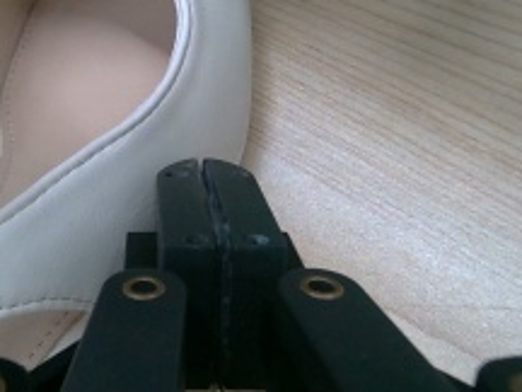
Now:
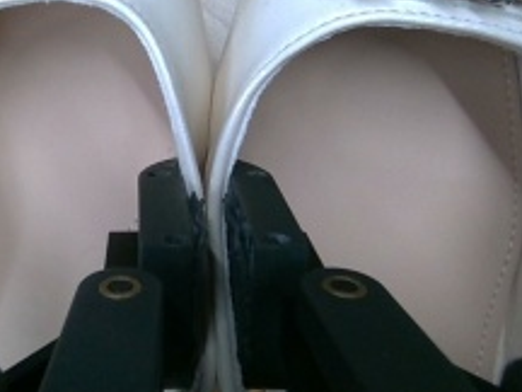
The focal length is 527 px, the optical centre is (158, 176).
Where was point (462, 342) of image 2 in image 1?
hidden
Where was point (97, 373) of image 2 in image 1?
on the gripper
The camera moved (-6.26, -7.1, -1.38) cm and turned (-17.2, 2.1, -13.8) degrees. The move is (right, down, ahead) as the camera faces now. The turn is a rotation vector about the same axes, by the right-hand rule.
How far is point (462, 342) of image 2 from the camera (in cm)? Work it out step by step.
Match in image 1: hidden, so can't triangulate
Depth ≈ 13.1 cm
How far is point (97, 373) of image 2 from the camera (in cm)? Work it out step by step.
Match in image 1: it moves with the camera, so can't triangulate
Depth ≈ 5.6 cm
